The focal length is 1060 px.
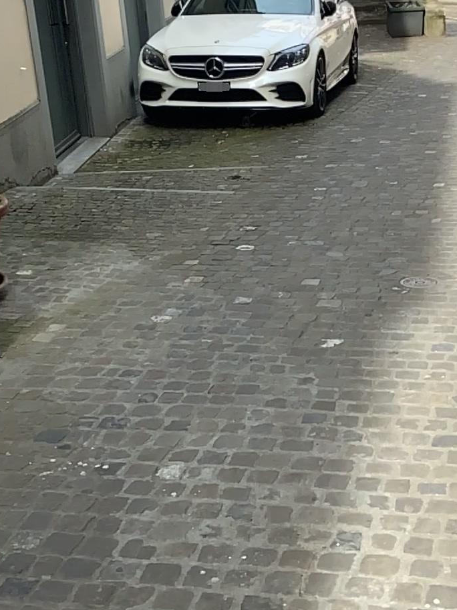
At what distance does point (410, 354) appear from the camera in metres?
4.09

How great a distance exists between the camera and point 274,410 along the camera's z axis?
145 inches

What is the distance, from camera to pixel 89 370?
4.14 meters

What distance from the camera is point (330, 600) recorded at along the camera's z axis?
8.61 feet

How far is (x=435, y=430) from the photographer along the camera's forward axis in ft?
11.3

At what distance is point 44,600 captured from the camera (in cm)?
272

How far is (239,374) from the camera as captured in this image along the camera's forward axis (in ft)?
13.1

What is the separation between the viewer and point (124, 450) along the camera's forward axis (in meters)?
3.46

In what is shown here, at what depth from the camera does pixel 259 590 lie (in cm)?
268
